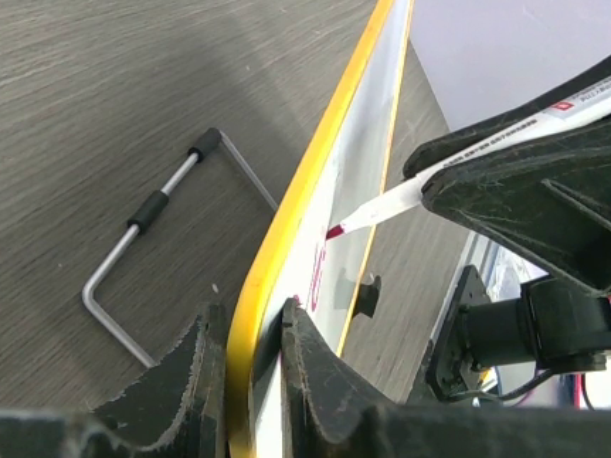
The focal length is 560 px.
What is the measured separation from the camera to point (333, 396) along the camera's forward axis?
85 millimetres

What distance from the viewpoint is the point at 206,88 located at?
14.09 inches

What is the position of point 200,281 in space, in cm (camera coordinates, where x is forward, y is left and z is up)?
(30.4, 5.8, -2.9)

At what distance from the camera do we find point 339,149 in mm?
177

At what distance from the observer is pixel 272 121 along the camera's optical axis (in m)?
0.409

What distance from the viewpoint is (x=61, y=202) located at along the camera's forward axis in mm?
248

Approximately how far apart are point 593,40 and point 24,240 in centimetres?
66.4

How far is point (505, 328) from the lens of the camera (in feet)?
1.743

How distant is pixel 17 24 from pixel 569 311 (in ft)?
1.515

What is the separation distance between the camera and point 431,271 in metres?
0.572

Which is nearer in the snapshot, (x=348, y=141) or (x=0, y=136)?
(x=348, y=141)

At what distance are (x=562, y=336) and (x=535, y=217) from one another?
0.341m

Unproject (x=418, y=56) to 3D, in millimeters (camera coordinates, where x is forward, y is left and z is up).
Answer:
(740, -145, 223)

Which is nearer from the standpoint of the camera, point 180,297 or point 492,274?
point 180,297

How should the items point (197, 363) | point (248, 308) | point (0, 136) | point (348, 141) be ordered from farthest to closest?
point (0, 136), point (348, 141), point (248, 308), point (197, 363)

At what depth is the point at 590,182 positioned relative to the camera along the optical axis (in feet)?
0.604

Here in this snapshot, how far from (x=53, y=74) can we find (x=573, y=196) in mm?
233
